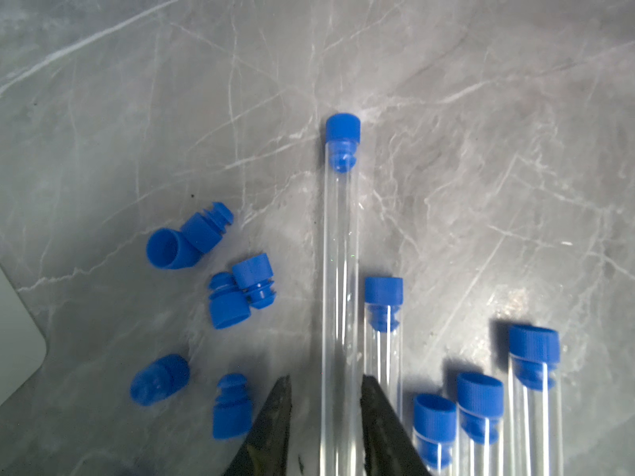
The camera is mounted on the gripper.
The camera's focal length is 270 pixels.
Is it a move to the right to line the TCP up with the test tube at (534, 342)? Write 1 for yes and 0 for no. 1
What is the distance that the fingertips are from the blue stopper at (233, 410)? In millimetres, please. The gap is 43 millimetres.
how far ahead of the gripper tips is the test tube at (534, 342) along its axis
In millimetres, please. About 8 millimetres, forward only.
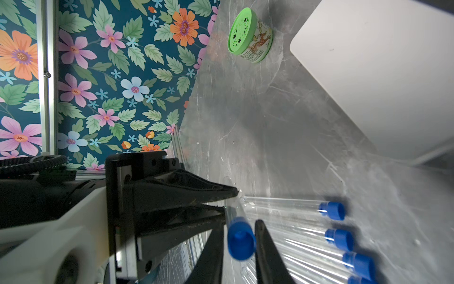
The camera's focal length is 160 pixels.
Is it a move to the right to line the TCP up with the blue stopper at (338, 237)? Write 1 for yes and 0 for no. 1
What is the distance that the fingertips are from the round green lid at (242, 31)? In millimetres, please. The gap is 273 millimetres.
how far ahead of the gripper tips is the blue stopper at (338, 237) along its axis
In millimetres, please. About 31 millimetres, forward only.
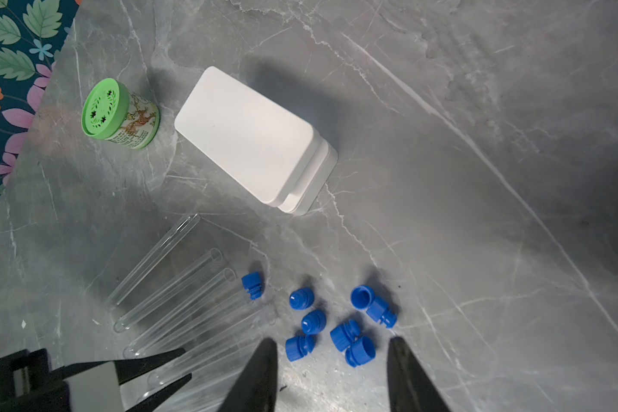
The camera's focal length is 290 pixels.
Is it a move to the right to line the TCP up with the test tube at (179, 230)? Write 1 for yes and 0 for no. 0
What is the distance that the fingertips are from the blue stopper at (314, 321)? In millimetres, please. The gap is 133 millimetres.
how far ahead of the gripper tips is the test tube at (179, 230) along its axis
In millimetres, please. About 200 millimetres, forward only.
